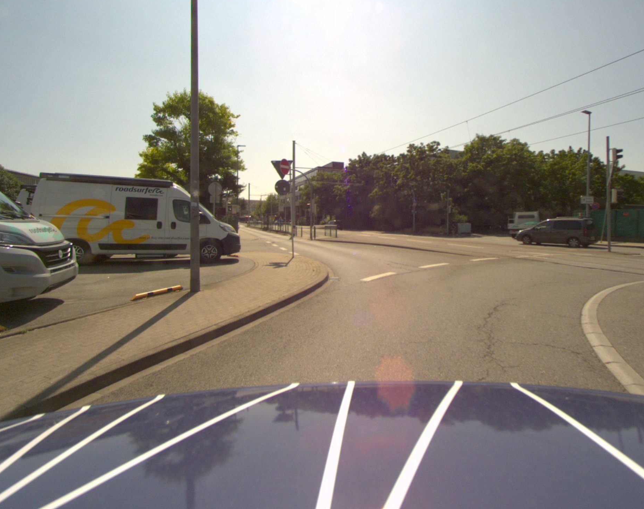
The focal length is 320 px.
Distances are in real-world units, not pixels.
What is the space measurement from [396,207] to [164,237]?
34.6m

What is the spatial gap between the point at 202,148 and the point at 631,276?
31367 millimetres

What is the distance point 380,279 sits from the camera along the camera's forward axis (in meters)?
9.16

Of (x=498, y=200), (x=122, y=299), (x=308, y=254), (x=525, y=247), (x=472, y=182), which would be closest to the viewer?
(x=122, y=299)

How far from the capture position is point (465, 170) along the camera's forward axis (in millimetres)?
34903

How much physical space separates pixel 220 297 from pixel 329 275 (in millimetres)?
3869

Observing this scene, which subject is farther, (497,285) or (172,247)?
(172,247)

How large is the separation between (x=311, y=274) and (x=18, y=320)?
580 cm

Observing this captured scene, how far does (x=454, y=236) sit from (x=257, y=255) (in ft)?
76.9

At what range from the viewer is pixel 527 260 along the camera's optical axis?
1261cm

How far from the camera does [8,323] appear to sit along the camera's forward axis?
5107 millimetres

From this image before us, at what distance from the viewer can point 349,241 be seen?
75.5ft

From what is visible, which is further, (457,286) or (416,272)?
(416,272)

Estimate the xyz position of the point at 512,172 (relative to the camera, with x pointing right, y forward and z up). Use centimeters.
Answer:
(2345, 3604, 995)

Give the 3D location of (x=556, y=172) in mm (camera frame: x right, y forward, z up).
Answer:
(27003, 33199, 9295)

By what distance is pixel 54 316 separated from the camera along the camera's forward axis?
542 cm

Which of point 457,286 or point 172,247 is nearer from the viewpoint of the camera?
point 457,286

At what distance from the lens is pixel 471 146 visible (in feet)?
115

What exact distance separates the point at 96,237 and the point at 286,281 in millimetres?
5686

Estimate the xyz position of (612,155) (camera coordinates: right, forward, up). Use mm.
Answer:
(13508, 13096, 4558)

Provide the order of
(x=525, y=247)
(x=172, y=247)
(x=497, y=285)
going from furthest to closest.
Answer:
(x=525, y=247)
(x=172, y=247)
(x=497, y=285)

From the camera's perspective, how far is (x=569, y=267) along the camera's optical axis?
1090 cm

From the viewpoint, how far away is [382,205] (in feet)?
148
